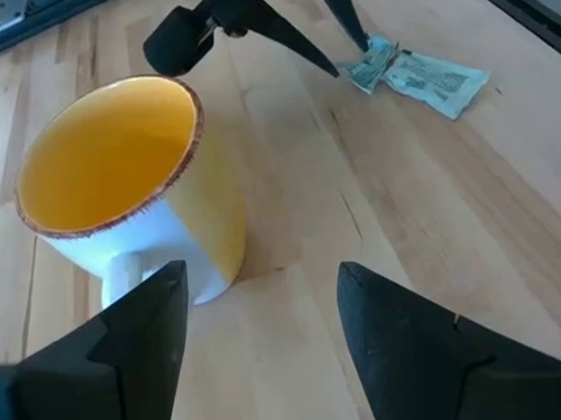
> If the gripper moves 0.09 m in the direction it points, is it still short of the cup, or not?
No.
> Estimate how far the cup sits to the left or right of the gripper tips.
Left 0.048 m.
